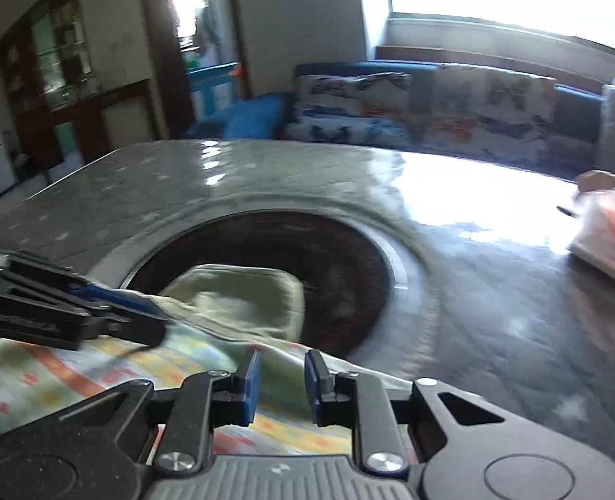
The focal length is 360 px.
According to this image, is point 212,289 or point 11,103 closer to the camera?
point 212,289

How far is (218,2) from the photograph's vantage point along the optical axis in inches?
133.79

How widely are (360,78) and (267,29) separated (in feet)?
2.394

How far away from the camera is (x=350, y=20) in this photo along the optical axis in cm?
167.5

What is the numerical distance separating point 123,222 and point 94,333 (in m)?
0.274

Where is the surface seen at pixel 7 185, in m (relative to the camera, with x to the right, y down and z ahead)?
(-3.726, -0.896, 3.231)

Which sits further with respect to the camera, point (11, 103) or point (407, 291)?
point (11, 103)

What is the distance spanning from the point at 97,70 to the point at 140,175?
297.8 centimetres

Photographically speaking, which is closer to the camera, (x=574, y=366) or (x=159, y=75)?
(x=574, y=366)

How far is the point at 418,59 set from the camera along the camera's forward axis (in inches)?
70.38

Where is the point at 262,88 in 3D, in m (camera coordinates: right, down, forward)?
(-0.271, -1.030, 2.083)

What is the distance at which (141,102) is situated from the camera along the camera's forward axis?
8.216ft

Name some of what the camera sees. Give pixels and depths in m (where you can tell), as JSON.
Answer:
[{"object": "flowered cloth", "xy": [89, 371]}, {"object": "green garment", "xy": [242, 299], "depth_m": 0.232}]

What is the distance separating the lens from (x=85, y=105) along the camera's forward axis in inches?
87.83

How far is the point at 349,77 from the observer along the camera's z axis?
5.471ft

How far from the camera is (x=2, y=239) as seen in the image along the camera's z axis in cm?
40.0

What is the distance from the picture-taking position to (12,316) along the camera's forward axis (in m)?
0.103

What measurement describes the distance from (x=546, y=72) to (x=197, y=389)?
91.74 inches
